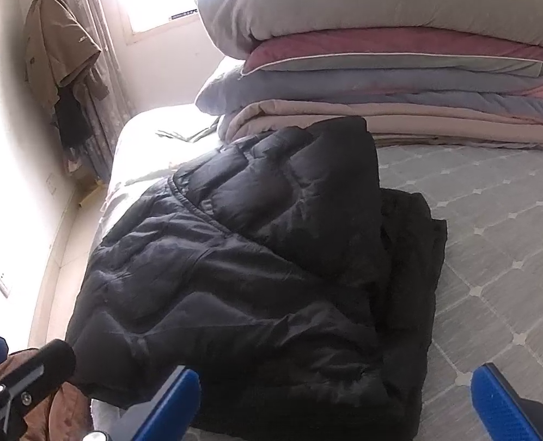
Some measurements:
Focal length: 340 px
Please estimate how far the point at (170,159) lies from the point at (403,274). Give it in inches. 25.8 inches
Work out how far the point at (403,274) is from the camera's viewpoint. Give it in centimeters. 22.8 centimeters
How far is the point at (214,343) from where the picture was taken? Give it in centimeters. 18.0 centimeters
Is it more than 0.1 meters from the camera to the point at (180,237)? yep
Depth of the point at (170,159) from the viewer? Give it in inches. 29.9 inches
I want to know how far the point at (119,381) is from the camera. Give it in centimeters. 20.0 centimeters
